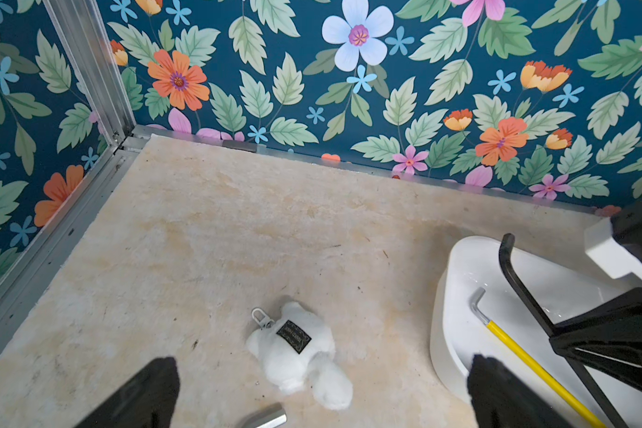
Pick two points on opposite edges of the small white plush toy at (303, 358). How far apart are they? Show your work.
True size ≈ 9.4 cm
Endpoints: (272, 323), (346, 407)
Size in the image = √((346 - 272)² + (407 - 323)²) = 112 px
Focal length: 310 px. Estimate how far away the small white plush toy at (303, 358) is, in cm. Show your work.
Depth = focal length · true size / size in the image = 310 · 9.4 / 112 = 26.0 cm
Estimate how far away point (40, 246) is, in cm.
37.8
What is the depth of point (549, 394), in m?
0.324
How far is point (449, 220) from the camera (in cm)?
47.1
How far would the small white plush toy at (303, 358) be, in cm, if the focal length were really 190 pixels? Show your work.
Depth = focal length · true size / size in the image = 190 · 9.4 / 112 = 15.9 cm
